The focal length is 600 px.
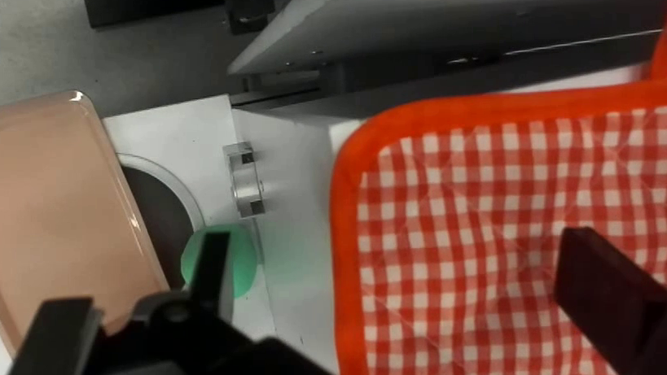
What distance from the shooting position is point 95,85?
907 millimetres

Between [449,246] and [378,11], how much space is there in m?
0.073

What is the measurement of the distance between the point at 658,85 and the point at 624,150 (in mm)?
19

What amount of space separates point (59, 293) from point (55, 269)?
21 millimetres

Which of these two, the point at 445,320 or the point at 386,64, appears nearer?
the point at 445,320

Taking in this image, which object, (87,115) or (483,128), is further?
(87,115)

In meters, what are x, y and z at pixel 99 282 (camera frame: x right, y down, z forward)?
(-0.205, 0.084, 0.509)

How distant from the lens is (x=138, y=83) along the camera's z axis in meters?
0.916

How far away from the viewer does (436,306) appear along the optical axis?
16.2 cm

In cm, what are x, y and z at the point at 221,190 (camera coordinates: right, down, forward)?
(-10.0, 0.3, 52.5)

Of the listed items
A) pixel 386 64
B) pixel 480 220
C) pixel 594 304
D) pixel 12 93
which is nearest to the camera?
pixel 594 304

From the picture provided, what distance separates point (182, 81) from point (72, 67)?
16.7 centimetres

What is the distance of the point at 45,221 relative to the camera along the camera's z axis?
493 millimetres

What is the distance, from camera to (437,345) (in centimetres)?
16.4

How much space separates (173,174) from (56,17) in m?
0.526

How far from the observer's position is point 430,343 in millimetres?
163

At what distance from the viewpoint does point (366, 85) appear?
48.0cm

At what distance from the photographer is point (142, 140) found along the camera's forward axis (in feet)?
1.662

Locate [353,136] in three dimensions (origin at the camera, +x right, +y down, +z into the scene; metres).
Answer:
(0.005, -0.013, 0.151)

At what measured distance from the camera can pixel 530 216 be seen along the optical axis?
0.166 meters

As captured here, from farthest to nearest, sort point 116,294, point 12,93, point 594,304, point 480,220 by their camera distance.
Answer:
point 12,93 > point 116,294 > point 480,220 > point 594,304

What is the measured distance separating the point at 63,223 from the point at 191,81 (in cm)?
47.8

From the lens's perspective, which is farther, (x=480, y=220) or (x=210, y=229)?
(x=210, y=229)
